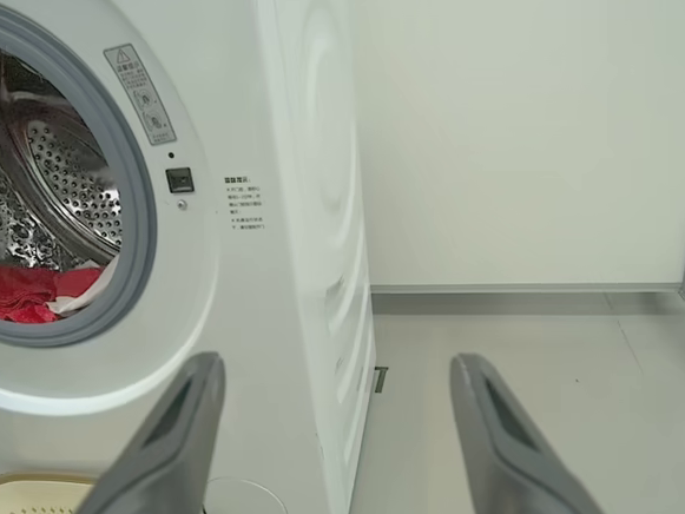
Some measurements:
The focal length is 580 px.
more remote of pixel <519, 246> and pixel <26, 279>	Pixel <519, 246>.
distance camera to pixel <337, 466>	0.62 m.
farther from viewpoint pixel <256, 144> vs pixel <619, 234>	Pixel <619, 234>.
